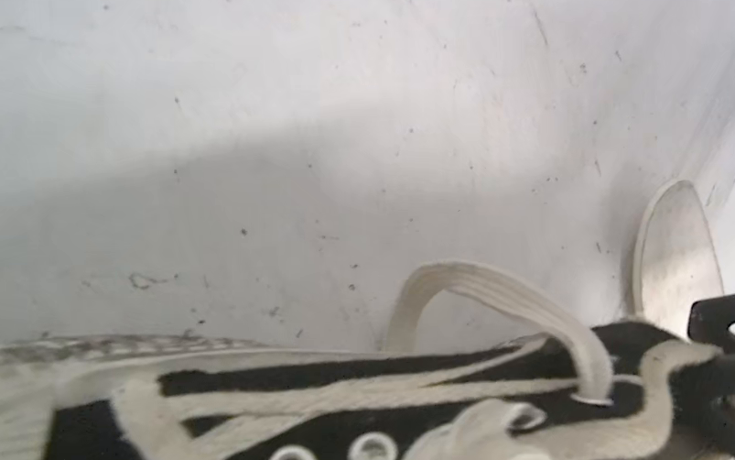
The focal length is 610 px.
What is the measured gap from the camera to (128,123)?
14.7cm

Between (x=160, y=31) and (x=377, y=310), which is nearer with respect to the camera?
(x=160, y=31)

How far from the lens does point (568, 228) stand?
0.776 feet

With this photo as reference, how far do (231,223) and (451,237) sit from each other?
7.4cm

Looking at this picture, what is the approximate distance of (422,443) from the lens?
0.104 meters

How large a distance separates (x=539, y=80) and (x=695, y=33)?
0.133m

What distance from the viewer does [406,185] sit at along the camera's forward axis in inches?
7.51

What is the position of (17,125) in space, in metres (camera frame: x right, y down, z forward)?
(-0.067, -0.018, 0.136)

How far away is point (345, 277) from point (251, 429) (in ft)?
0.228

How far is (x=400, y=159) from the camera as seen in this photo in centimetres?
18.9

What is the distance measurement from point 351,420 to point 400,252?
0.265ft

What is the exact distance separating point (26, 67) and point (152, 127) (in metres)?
0.025

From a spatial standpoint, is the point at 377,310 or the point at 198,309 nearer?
the point at 198,309

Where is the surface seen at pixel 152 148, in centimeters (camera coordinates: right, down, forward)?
(-4.6, -1.6, 14.9)

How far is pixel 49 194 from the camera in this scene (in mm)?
138

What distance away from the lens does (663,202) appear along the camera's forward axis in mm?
263

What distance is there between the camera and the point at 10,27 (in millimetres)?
136

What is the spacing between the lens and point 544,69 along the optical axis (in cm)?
23.2

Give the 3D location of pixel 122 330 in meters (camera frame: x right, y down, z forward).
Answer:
(-0.052, 0.021, 0.144)

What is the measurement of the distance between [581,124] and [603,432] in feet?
0.537
